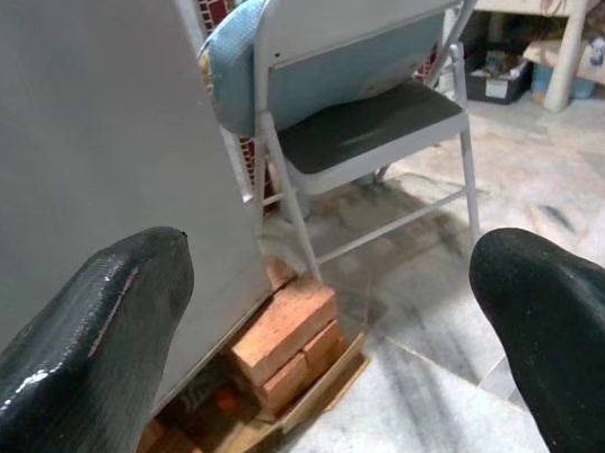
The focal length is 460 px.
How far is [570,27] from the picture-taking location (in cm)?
135.4

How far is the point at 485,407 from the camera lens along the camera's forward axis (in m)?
0.83

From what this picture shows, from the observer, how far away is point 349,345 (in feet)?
3.08

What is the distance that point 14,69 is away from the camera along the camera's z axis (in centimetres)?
41.3

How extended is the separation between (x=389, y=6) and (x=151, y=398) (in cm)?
73.8

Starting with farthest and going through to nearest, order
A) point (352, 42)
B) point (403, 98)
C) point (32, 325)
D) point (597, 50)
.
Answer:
point (597, 50) → point (403, 98) → point (352, 42) → point (32, 325)

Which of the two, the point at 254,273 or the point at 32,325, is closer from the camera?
the point at 32,325

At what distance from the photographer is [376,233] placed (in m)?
0.94

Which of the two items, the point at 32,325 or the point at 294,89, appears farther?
the point at 294,89

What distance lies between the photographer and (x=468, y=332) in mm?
947

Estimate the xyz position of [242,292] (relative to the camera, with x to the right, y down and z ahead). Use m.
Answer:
(-0.100, 0.110, 0.769)

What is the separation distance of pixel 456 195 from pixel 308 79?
433 millimetres

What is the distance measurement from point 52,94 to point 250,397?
0.65 m

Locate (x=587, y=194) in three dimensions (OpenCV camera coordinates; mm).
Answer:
(749, -85, 1191)

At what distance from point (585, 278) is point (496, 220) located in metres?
1.20

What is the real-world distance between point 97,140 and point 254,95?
0.31 m

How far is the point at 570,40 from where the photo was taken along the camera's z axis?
1373mm

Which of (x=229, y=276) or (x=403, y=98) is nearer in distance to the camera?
(x=229, y=276)

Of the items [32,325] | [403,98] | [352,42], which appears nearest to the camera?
[32,325]

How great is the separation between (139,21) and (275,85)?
11.38 inches

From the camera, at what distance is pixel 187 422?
0.88m

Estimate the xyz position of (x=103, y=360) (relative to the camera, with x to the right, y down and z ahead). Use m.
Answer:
(-0.027, 0.018, 0.062)

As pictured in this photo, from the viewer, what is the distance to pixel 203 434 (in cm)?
86.1
